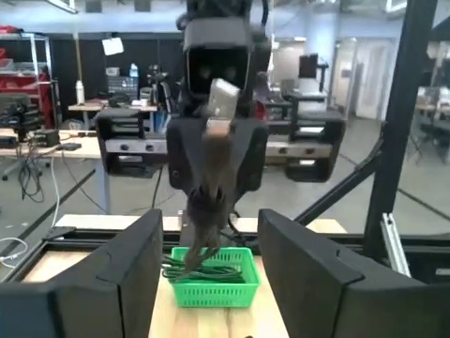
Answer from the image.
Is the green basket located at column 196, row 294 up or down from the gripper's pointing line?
down

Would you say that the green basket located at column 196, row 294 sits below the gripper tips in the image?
yes

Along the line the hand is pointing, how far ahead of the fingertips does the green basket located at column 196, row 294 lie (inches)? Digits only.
12.1

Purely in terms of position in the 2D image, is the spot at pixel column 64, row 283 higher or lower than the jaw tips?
lower

